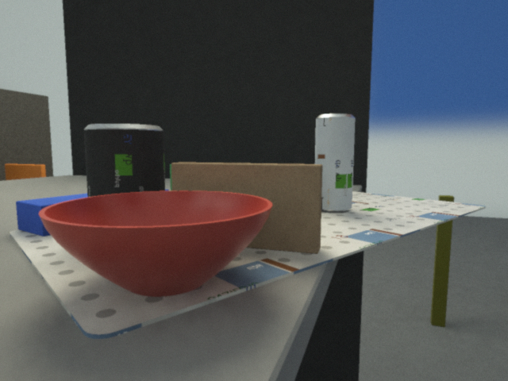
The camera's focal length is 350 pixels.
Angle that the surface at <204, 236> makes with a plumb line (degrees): 24
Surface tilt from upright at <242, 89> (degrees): 0
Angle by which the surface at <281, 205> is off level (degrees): 90
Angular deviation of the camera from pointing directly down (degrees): 83
